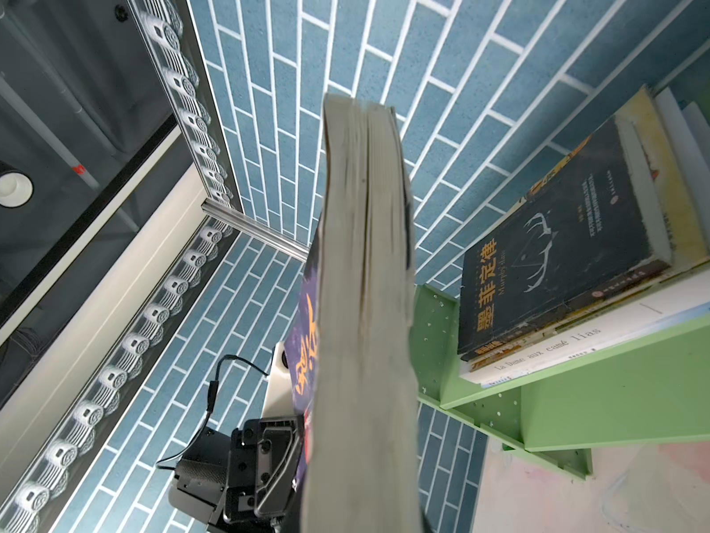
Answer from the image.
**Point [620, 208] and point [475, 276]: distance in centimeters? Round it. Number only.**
17

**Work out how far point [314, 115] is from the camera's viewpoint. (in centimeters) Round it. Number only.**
47

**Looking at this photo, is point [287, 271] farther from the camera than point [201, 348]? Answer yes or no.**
yes

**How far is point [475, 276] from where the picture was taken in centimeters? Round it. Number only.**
39

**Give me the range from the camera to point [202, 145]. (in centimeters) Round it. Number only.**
64

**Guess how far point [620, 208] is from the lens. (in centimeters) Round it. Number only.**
22

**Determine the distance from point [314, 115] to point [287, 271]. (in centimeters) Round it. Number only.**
46

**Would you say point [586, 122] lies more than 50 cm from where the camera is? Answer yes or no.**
no

